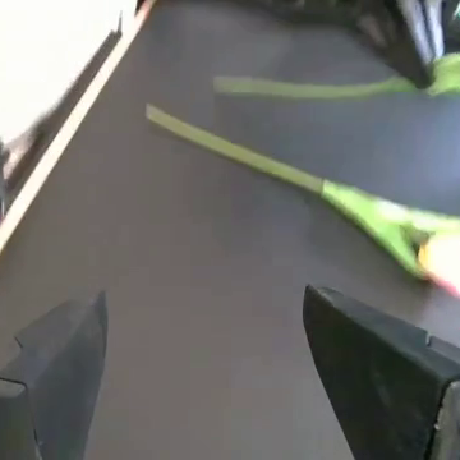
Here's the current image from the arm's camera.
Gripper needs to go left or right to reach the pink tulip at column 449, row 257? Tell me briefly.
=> Right, as far as I can tell.
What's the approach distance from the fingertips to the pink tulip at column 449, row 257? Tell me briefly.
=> 16.3 cm in the pointing direction.
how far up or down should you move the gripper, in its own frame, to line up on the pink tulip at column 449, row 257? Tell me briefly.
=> Move the gripper 6.1 cm down.
